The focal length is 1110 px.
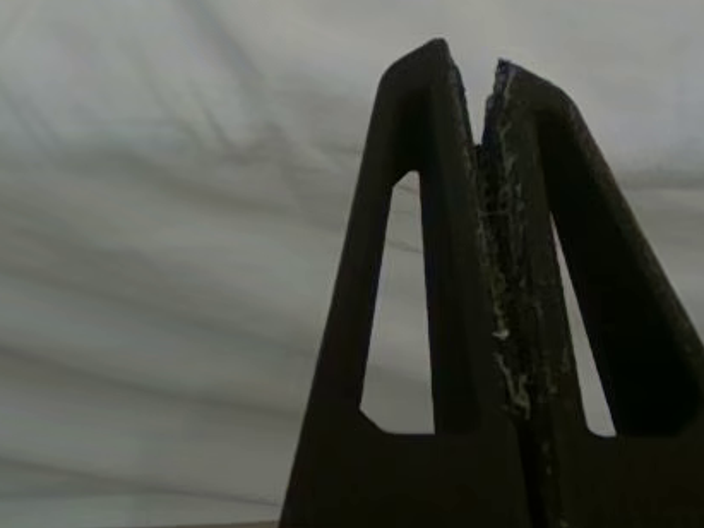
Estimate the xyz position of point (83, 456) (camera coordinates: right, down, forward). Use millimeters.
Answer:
(-101, 72, 437)

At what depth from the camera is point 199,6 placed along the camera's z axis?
0.998 feet

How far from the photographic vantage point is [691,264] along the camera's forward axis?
338mm

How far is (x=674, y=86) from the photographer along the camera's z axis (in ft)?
1.00

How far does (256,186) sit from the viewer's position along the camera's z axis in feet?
1.04

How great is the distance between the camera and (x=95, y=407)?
41.4cm

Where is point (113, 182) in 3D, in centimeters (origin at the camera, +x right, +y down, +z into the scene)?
(-6.7, -2.4, 31.8)

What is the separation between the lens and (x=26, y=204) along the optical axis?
324 mm

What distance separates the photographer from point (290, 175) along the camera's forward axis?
12.42 inches

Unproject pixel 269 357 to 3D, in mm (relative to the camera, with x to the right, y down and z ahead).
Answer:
(-26, 29, 369)

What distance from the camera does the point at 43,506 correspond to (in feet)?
1.53

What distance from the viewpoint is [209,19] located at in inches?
11.95
